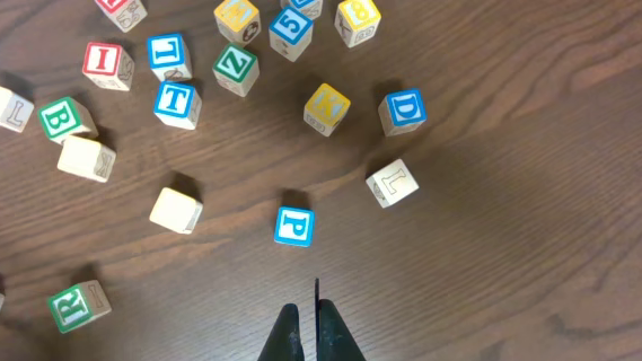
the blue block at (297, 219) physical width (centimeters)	3
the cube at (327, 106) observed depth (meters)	0.32
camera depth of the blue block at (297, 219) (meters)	0.31
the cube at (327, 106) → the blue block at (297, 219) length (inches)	4
